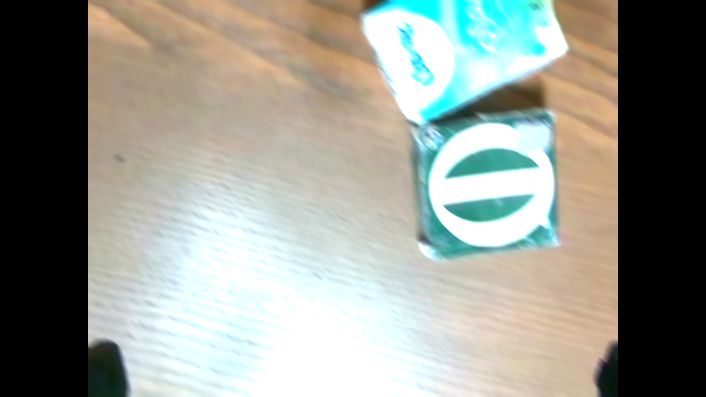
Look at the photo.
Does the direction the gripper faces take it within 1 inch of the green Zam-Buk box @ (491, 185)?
No
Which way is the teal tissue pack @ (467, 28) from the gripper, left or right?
Right
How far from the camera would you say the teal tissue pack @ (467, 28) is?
7.9 inches
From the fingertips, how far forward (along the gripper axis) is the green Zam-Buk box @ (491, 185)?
5.2 inches
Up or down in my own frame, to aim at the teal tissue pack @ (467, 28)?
Up
